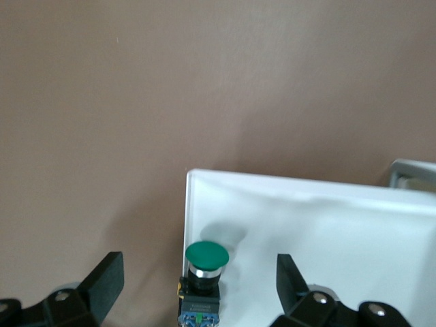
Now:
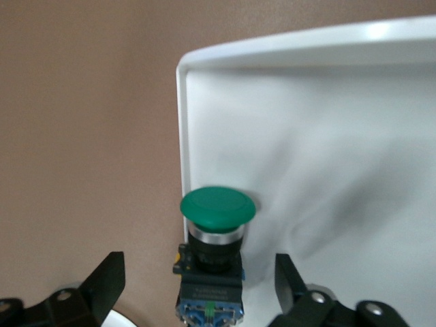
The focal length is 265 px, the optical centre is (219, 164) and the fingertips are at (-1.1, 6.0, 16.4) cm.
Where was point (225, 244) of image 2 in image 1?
[210, 277]
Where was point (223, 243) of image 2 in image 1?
[209, 277]
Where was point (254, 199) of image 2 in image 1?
[229, 252]
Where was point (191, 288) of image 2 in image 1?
[189, 304]
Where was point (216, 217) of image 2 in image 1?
[207, 260]
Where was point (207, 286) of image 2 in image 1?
[199, 303]
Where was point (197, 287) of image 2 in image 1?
[192, 304]
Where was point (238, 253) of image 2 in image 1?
[217, 284]
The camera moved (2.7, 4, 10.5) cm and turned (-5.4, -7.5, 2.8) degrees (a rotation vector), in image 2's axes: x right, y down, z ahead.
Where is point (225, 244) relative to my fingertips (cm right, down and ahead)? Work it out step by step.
In image 1: (210, 277)
Lens distortion: small
Without the rotation = (210, 277) rotated by (5.4, 7.5, -2.8) degrees = (249, 248)
Disparity in x = 249 - 225 = 24 px
Pixels from centre = 249 - 219 = 30 px
Depth = (focal length * move right - pixels from centre * move ahead) / disparity = (265 * 2.7 - 30 * 10.5) / 24 = (715.5 - 315) / 24 = 400.5 / 24 = 16.7 cm
Right of the camera = (x - centre x) * depth / focal length = (225 - 219) * 16.7 / 265 = 0.4 cm
Down from the camera = (y - centre y) * depth / focal length = (244 - 164) * 16.7 / 265 = 5.0 cm
From the fingertips = (right, down, depth) - fingertips = (0.4, 5.0, 16.7) - (-1.1, 6.0, 16.4) = (1.5, -1.0, 0.3) cm
Between the fingers? yes
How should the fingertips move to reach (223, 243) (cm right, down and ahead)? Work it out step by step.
In image 1: (209, 277)
Lens distortion: small
Without the rotation = (209, 277) rotated by (5.4, 7.5, -2.8) degrees = (248, 248)
Disparity in x = 248 - 223 = 25 px
Pixels from centre = 248 - 219 = 29 px
Depth = (focal length * move right - pixels from centre * move ahead) / disparity = (265 * 2.7 - 29 * 10.5) / 25 = (715.5 - 304.5) / 25 = 411 / 25 = 16.4 cm
Right of the camera = (x - centre x) * depth / focal length = (223 - 219) * 16.4 / 265 = 0.2 cm
Down from the camera = (y - centre y) * depth / focal length = (243 - 164) * 16.4 / 265 = 4.9 cm
From the fingertips = (right, down, depth) - fingertips = (0.2, 4.9, 16.4) - (-1.1, 6.0, 16.4) = (1.3, -1.1, 0.0) cm
Between the fingers? yes
